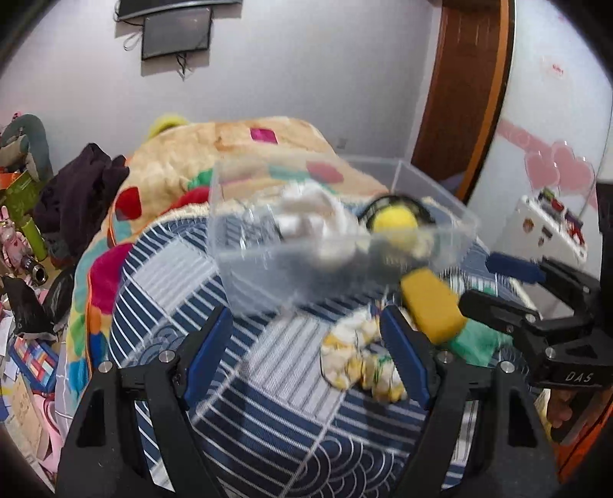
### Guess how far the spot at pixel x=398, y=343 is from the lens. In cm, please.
Depth: 8.7 centimeters.

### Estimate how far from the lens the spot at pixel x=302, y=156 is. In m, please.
It's about 0.265 meters away.

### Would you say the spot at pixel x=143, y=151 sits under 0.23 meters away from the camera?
No

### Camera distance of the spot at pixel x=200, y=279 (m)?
Maybe 0.196 meters.

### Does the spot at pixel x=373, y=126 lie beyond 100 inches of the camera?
No

